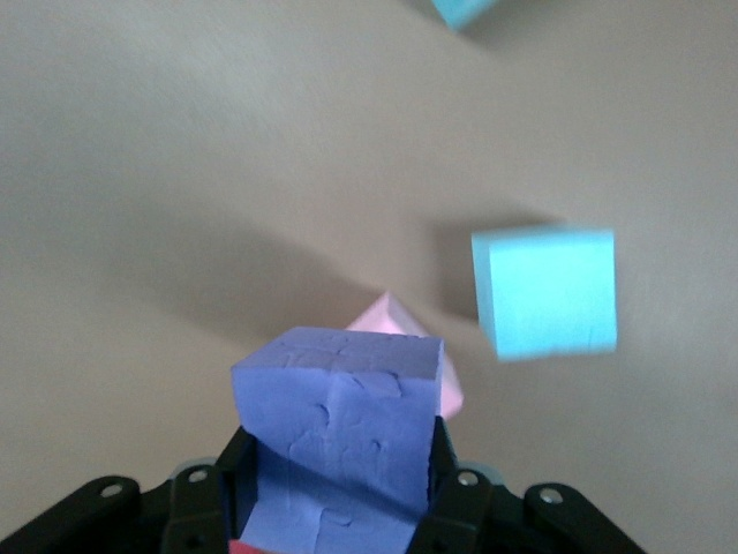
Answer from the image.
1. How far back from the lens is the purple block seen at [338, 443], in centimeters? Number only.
13
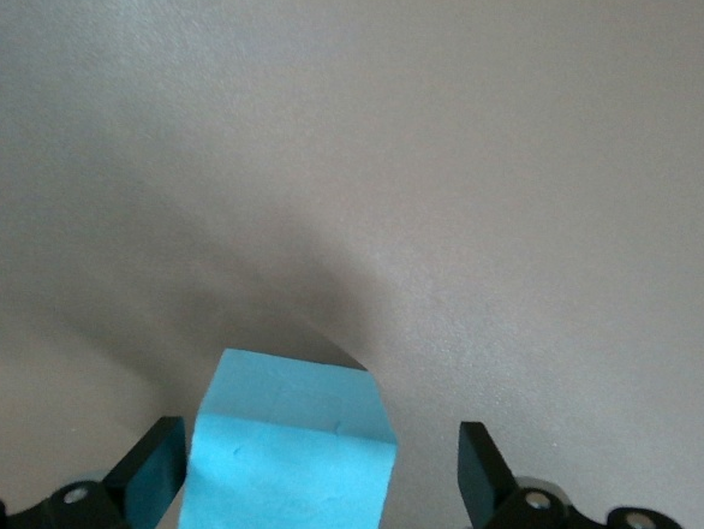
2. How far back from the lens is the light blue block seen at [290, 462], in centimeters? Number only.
14
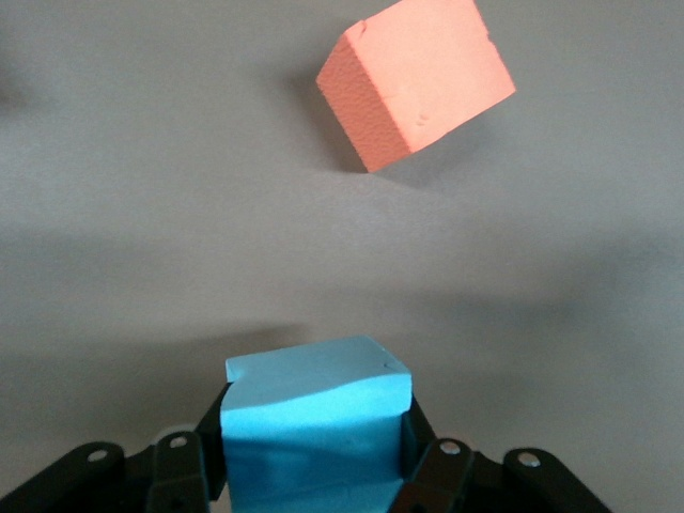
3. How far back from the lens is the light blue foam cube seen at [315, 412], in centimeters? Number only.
13
